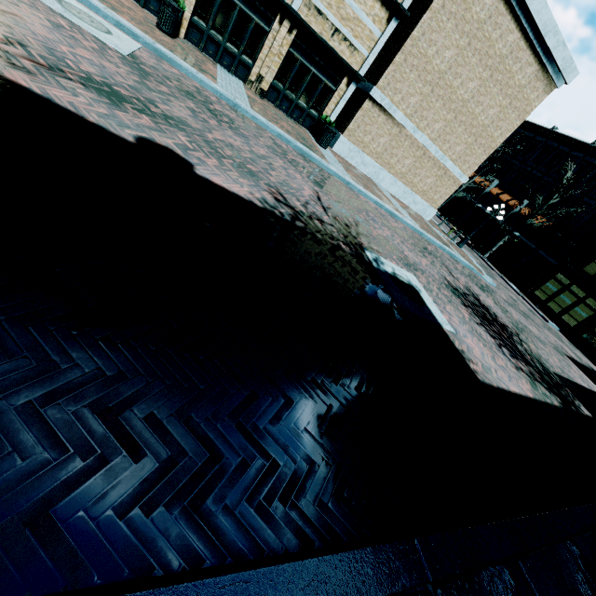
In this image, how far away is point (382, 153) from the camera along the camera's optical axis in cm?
1761

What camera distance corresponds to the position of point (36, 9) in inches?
210

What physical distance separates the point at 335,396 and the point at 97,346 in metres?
2.04

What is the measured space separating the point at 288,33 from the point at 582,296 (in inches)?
1098

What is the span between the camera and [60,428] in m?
1.52

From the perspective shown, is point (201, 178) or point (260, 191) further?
point (260, 191)

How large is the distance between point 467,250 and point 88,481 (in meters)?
30.3

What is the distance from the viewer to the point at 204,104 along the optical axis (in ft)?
25.0

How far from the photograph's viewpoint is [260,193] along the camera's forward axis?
18.3 ft

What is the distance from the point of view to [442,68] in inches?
598

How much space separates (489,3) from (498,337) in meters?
15.7

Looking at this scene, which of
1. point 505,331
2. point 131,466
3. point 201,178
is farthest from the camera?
point 505,331

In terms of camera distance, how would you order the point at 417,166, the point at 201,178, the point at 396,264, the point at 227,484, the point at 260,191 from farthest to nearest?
the point at 417,166 > the point at 396,264 > the point at 260,191 > the point at 201,178 > the point at 227,484

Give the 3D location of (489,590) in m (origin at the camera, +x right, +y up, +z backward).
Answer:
(1.42, -2.17, -2.21)

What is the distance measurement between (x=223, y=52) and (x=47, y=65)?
39.2ft

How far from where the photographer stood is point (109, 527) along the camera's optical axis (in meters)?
1.38

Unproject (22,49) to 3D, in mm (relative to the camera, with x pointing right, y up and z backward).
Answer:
(-3712, 3348, -4020)

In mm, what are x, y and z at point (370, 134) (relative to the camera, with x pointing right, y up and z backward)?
(4053, 9178, -16734)

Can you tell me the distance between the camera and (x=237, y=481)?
6.06 feet

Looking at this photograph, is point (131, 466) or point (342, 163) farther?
point (342, 163)

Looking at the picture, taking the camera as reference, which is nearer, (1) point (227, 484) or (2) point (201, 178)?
(1) point (227, 484)

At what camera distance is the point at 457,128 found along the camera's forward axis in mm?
17469

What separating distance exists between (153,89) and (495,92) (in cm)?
1877
